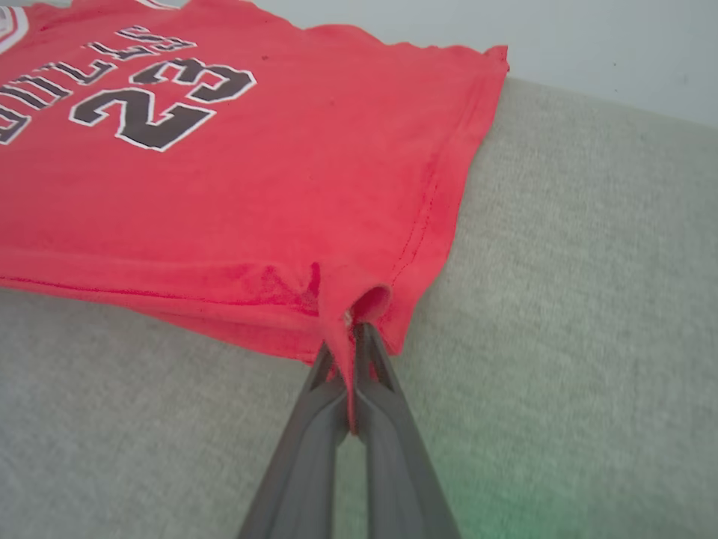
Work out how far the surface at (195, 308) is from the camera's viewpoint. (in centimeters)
About 13.3 centimeters.
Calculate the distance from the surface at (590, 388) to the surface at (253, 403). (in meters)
My estimate is 0.115 meters.
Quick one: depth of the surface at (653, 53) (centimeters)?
34.0 centimeters, roughly.
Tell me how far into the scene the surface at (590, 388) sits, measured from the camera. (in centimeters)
12.8 centimeters from the camera.
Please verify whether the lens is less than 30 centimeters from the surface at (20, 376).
yes
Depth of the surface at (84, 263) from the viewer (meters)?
Estimated at 0.142 meters.
